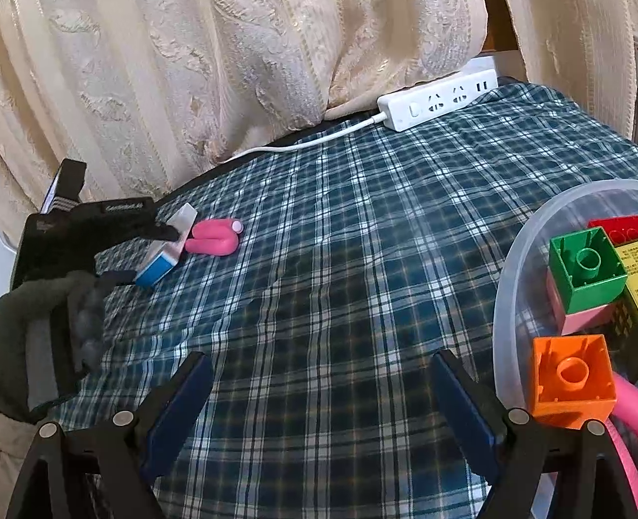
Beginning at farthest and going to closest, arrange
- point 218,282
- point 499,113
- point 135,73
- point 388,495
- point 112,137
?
1. point 112,137
2. point 135,73
3. point 499,113
4. point 218,282
5. point 388,495

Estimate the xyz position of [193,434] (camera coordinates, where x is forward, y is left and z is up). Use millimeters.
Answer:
(157, 80, -109)

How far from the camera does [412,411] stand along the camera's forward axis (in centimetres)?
12.5

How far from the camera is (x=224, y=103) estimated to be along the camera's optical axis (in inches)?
15.58

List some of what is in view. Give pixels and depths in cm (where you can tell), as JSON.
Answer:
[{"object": "curtain", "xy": [222, 47], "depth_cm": 30.4}, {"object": "clear tub", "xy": [512, 268]}, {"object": "tablecloth", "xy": [344, 293], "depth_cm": 19.4}]

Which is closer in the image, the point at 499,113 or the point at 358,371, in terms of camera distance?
the point at 358,371

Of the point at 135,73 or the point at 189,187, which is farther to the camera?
the point at 189,187

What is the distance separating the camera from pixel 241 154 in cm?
48.8

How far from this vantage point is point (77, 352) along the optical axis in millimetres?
157

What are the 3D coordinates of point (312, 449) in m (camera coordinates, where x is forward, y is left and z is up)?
(0.129, 0.003, -0.094)

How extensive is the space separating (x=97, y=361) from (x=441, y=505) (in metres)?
0.24

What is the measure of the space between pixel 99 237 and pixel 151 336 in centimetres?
10.0

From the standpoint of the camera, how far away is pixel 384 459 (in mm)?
114

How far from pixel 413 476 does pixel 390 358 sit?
2.50 inches

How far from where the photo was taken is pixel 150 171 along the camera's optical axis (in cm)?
49.8

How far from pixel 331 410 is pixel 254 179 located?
331 millimetres

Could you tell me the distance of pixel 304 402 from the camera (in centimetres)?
15.0

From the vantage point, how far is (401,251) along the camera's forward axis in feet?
0.66
